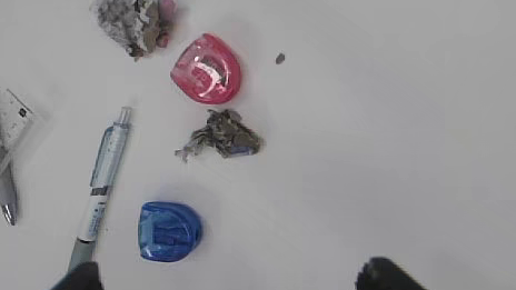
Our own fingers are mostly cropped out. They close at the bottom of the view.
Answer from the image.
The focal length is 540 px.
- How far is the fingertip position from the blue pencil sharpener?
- ~230 mm
